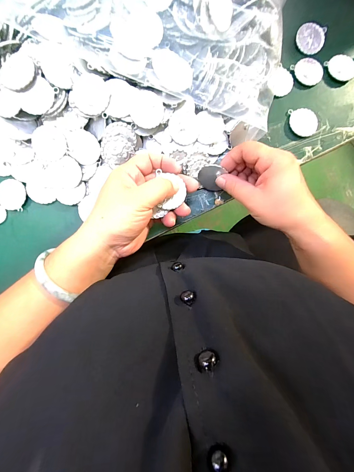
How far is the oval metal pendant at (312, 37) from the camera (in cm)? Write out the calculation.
Edges: (310, 22), (310, 55)
True span ≈ 4.4 cm
Apparent span = 55 − 22 = 33 px
Focal length ≈ 230 px
Depth = focal length × true span / apparent span = 230 × 4.4 / 33 = 30.7 cm
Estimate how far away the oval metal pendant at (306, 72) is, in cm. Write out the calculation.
Edges: (293, 72), (323, 72)
True span ≈ 3.9 cm
Apparent span = 323 − 293 = 30 px
Depth = focal length × true span / apparent span = 230 × 3.9 / 30 = 29.9 cm
